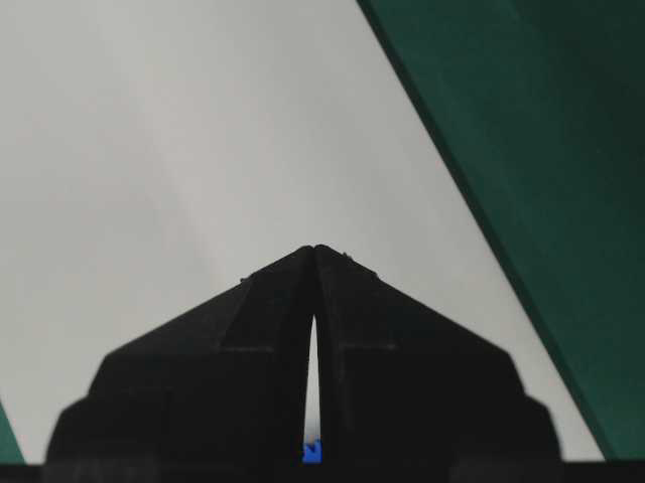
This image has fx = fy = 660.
Of the two, the spot at (496, 27) and the spot at (146, 436), the farther is the spot at (496, 27).
The z-distance from the camera to the spot at (468, 75) is 32.1 centimetres.
The distance between the lens and the spot at (529, 136) is 31.6 centimetres.
The spot at (275, 30) appears at a camera distance of 32.5 centimetres.
The estimated depth of the spot at (475, 147) from the camera is 31.5 centimetres.
The distance between the lens and the spot at (400, 211) is 30.8 centimetres.
